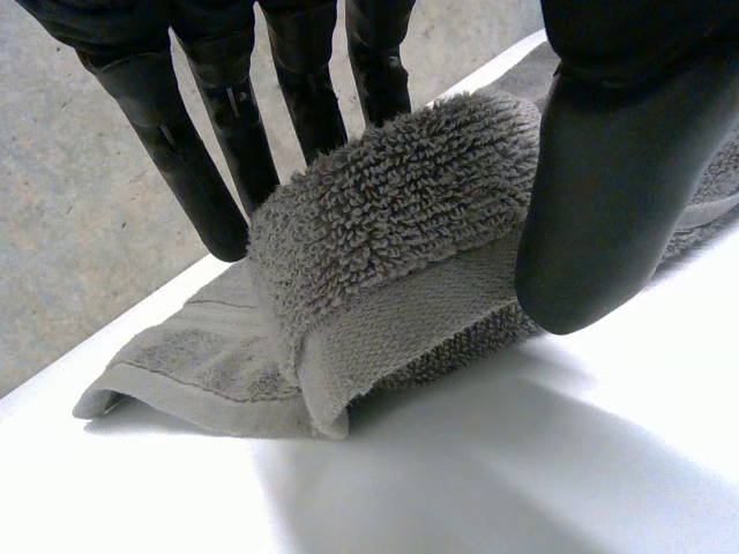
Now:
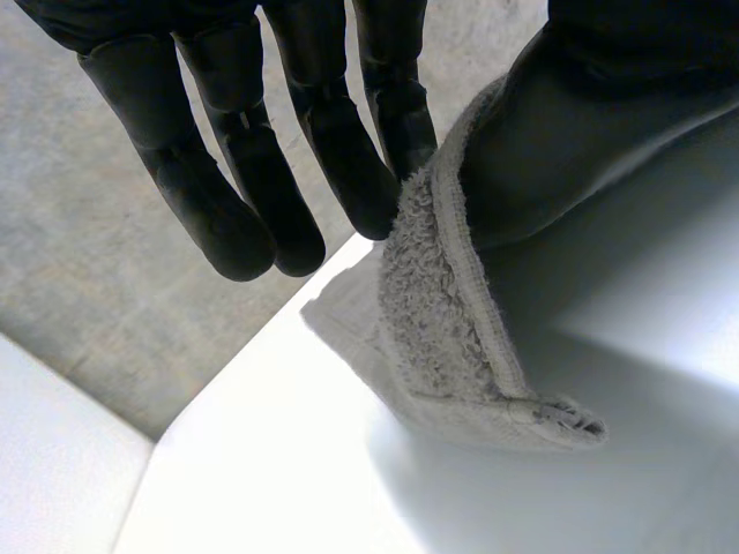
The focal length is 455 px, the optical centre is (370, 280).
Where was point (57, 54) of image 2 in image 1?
out of view
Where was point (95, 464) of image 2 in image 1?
out of view
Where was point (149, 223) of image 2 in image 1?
[35, 295]
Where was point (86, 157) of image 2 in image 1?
out of view
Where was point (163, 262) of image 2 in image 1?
[48, 332]
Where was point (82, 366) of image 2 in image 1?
out of view
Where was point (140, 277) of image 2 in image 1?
[22, 347]
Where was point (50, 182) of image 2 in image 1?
out of view
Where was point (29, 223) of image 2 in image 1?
out of view
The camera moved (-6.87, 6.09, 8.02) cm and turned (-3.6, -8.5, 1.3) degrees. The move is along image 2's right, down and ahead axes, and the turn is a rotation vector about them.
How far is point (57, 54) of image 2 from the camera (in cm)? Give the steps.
Match in image 1: out of view, so can't triangulate
Depth by eye ≈ 50.7 cm
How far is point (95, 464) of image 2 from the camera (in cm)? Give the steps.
Match in image 1: out of view, so can't triangulate
Depth by eye ≈ 47.4 cm
